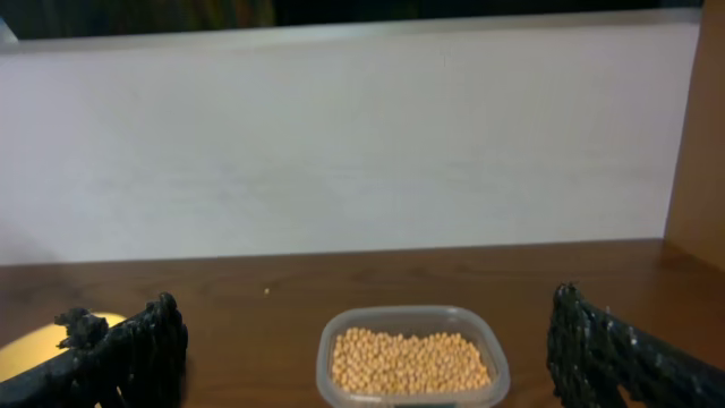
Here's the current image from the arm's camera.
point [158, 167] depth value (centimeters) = 60.9
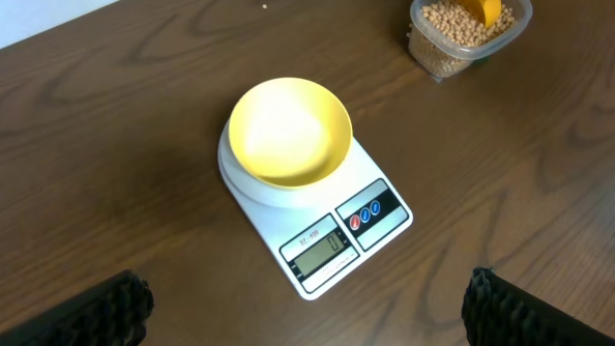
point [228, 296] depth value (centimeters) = 33.9
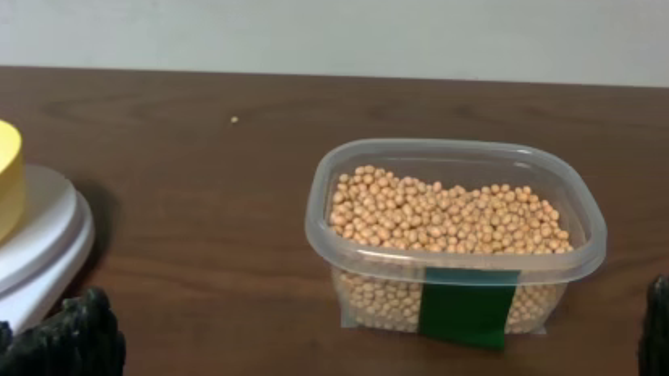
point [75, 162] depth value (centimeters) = 46.8
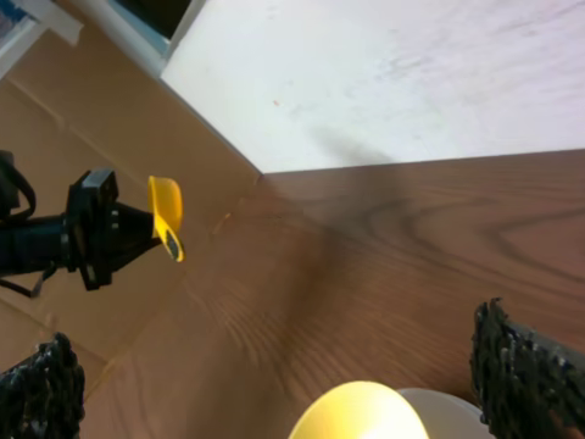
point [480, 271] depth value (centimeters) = 37.6
